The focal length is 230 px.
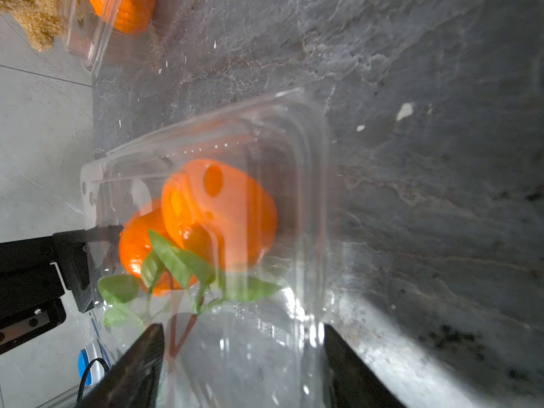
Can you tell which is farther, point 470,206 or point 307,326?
point 307,326

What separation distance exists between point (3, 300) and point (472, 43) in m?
0.275

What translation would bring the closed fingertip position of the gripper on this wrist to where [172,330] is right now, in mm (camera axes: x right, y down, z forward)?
(-36, 6, 10)

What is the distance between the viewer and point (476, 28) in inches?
3.25

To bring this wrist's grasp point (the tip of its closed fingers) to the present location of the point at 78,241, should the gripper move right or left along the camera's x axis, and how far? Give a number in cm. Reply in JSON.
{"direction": "left", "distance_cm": 14.3}

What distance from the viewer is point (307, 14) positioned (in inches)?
4.55

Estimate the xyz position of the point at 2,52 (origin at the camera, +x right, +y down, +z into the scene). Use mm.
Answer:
(-437, -230, 316)

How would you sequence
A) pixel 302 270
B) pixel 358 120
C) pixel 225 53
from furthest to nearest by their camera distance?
pixel 225 53, pixel 302 270, pixel 358 120

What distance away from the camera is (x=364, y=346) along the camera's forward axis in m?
0.113

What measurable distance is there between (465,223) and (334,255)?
0.163 ft

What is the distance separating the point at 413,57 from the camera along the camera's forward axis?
0.093 metres

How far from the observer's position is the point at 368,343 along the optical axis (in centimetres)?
11.2

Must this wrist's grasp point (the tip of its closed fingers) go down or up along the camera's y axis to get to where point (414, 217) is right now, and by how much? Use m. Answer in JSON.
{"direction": "up", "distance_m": 0.046}

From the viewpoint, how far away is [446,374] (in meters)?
0.095

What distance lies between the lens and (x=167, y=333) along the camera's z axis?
0.323 ft

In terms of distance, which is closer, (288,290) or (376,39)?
(376,39)

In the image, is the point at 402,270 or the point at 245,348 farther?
the point at 245,348

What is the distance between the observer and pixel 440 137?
0.091 metres

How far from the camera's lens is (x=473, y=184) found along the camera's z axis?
0.284ft

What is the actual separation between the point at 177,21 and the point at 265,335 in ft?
0.771

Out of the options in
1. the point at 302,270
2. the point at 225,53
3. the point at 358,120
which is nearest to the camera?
the point at 358,120

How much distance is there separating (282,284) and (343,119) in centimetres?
8.9

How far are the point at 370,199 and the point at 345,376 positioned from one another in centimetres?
6.4

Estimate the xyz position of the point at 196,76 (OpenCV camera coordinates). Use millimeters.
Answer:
(-60, -93, 173)

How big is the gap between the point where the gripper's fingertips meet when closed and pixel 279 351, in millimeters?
59

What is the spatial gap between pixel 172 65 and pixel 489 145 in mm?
215

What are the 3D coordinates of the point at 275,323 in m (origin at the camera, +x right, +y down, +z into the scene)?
(0.001, 0.068, 0.141)
